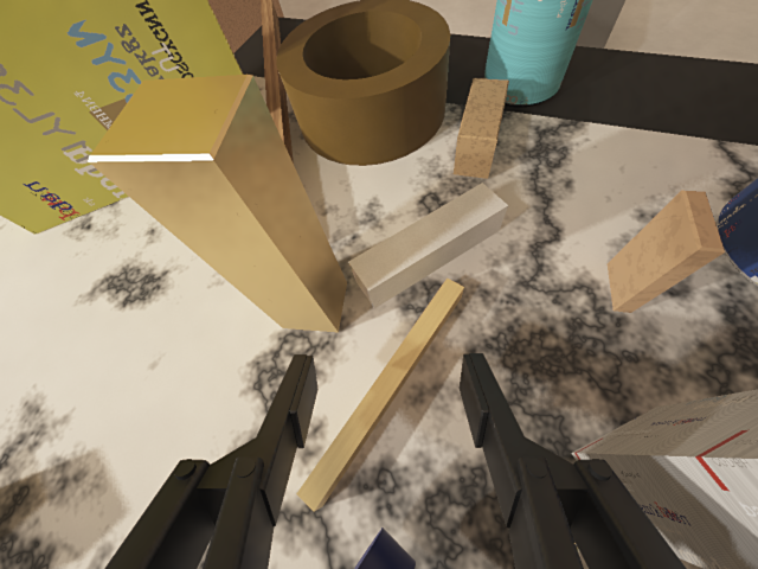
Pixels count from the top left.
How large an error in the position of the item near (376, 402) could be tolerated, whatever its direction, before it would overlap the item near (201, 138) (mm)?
33
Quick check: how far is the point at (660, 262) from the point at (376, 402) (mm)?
127
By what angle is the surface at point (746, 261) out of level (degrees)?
90
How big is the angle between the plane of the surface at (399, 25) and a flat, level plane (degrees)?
90
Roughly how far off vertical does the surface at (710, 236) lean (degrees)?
90
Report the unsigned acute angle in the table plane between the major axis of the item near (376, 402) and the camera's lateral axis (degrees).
54
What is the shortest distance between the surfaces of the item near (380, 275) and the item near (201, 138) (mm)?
5
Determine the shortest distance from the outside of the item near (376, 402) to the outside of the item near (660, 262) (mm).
71
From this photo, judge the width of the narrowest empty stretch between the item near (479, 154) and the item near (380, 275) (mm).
24
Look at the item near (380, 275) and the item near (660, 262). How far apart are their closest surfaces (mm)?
56
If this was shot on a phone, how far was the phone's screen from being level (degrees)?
28
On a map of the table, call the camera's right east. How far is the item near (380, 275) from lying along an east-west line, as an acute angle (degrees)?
32
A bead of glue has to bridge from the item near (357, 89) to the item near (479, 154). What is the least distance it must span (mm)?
17
